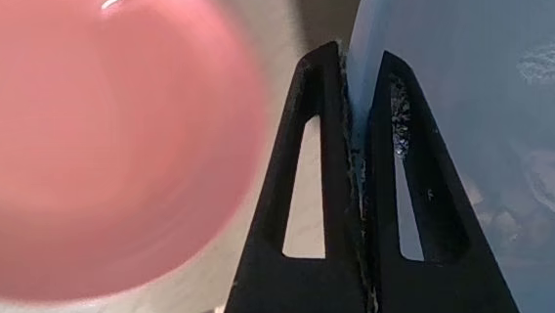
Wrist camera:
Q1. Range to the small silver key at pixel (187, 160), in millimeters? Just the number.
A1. Small silver key not found.

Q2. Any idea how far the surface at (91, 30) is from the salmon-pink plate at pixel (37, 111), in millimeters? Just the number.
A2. 49

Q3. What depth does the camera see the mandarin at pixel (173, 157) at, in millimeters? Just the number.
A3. Not in the image.

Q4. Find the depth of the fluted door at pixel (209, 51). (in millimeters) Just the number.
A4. Not in view.

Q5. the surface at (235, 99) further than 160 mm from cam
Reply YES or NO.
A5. YES.

